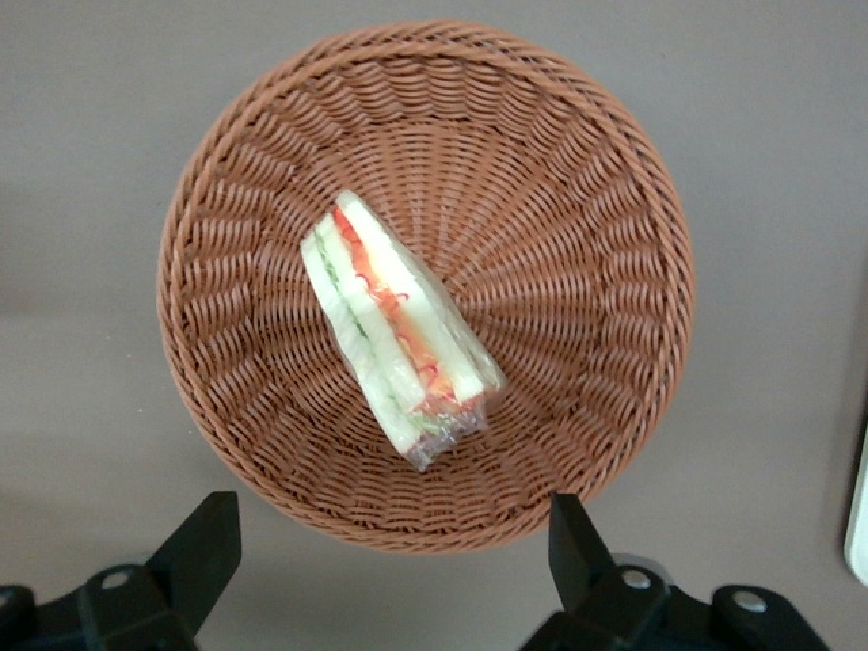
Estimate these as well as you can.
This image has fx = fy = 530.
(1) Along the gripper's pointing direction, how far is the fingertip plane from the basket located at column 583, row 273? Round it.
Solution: 7 inches.
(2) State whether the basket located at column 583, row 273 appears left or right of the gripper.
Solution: Right.
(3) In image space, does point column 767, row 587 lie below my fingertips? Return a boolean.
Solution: True.
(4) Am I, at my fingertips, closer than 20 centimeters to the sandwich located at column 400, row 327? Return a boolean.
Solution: True
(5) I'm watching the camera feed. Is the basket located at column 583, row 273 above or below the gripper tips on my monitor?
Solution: Above.
